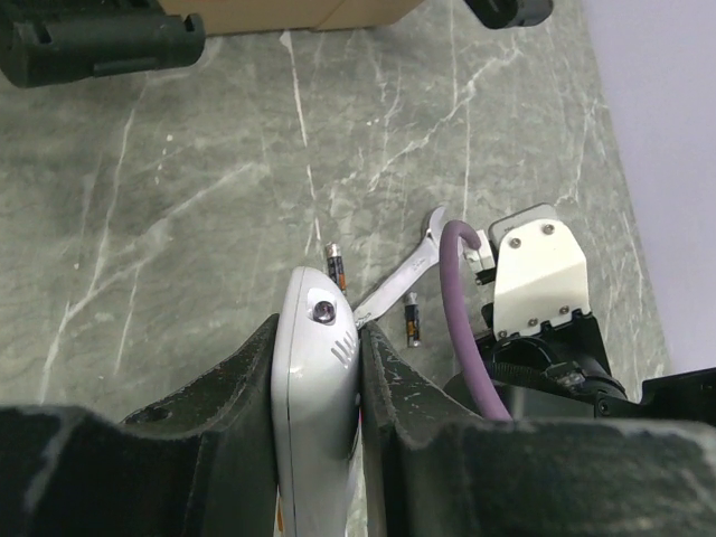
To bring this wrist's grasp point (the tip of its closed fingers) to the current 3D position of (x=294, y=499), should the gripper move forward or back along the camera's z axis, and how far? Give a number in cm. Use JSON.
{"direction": "back", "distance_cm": 3.8}

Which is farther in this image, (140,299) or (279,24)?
(279,24)

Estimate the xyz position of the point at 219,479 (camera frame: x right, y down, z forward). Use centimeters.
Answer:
(-1.8, 2.8, 6.2)

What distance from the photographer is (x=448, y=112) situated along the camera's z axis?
18.93 inches

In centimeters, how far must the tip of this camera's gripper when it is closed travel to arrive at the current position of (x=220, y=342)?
15.3

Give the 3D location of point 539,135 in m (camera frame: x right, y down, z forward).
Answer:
(0.223, -0.162, 0.596)

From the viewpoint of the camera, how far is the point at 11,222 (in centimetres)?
22.7

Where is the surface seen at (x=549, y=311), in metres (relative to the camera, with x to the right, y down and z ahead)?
(0.115, 0.026, 0.292)

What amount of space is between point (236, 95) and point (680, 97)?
2.276 ft

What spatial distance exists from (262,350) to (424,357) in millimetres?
290

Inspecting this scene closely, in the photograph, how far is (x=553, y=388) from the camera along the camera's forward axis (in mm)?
268

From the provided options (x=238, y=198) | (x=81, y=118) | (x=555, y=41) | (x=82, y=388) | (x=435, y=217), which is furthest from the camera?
(x=555, y=41)

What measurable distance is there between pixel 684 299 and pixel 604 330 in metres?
0.22

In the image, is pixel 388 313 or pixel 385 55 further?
pixel 385 55

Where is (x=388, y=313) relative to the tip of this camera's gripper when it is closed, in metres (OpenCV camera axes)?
(0.033, 0.016, 0.223)

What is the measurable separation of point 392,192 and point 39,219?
0.25 metres

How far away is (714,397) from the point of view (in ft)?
0.63

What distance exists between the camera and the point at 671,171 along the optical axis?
0.73 meters

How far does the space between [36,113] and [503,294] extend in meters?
0.27

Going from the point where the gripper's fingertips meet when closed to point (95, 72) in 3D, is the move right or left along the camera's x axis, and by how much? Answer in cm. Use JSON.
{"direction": "left", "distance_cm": 5.8}

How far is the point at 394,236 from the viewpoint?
394mm

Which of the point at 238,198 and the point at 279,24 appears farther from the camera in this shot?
the point at 279,24

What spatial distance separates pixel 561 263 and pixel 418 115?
0.23m

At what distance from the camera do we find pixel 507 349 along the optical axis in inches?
11.91

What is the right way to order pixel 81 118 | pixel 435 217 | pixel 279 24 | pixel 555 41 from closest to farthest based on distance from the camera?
1. pixel 81 118
2. pixel 279 24
3. pixel 435 217
4. pixel 555 41

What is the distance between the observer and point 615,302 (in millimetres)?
629

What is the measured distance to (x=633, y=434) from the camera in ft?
0.11
